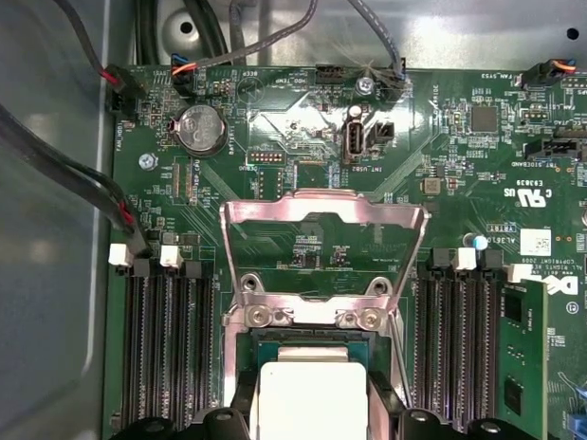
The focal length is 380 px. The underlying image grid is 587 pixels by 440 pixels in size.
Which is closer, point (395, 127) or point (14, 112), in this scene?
point (14, 112)

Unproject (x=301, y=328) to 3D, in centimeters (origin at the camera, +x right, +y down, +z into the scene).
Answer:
(0.3, 4.6, 15.7)

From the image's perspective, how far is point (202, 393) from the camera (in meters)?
0.16

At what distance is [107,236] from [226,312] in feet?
0.20

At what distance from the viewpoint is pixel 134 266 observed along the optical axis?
14.4 centimetres

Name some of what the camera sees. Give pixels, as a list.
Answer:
- cover (322, 211)

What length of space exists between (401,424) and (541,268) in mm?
104

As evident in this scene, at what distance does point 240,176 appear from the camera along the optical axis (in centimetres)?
16.4

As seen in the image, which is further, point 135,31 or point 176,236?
point 135,31

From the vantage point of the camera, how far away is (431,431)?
94 millimetres

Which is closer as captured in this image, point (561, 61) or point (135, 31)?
point (561, 61)

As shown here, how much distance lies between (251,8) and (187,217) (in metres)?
0.11

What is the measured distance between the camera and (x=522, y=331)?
0.14 m

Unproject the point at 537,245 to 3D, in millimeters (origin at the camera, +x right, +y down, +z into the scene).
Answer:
(105, 11, 160)

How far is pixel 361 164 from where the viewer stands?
6.42 inches

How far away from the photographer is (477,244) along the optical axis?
0.15 meters

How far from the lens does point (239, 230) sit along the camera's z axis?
163 mm

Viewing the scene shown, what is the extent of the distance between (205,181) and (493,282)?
0.418 feet
